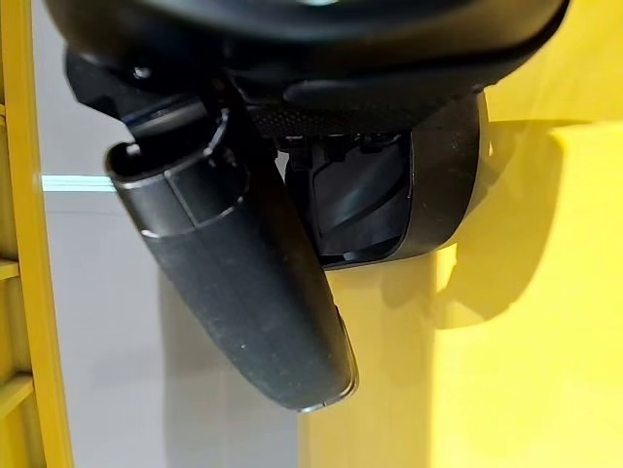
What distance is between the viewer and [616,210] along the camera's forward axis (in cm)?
7.1

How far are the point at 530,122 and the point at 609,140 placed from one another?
22mm

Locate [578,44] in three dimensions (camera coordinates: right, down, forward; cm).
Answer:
(7.0, -5.2, 7.6)

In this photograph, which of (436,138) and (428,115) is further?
(436,138)

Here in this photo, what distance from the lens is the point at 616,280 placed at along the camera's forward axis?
7.1 cm

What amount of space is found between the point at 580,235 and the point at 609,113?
0.03 metres

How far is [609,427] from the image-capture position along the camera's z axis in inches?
2.82

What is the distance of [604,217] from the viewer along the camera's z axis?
7.3 centimetres

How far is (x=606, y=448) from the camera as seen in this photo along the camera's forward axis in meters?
0.07

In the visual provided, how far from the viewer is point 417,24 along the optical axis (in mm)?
39

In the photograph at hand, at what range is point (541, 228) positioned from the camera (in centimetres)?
8.7

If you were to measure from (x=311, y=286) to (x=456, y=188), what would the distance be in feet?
0.23

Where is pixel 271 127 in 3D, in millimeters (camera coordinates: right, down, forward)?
(-9, -26, 65)

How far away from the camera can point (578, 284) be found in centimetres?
7.9

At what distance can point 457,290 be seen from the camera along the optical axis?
11.6 centimetres

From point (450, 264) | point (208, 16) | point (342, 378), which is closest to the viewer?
point (208, 16)

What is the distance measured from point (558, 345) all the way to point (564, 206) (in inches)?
1.55

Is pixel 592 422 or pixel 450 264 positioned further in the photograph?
pixel 450 264

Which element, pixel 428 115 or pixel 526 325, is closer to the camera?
pixel 428 115

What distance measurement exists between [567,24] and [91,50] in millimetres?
111

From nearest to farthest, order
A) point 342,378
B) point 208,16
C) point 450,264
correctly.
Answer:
point 208,16, point 342,378, point 450,264

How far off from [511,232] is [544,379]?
4.5 centimetres

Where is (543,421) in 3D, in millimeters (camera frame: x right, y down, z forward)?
(69, 53, 87)
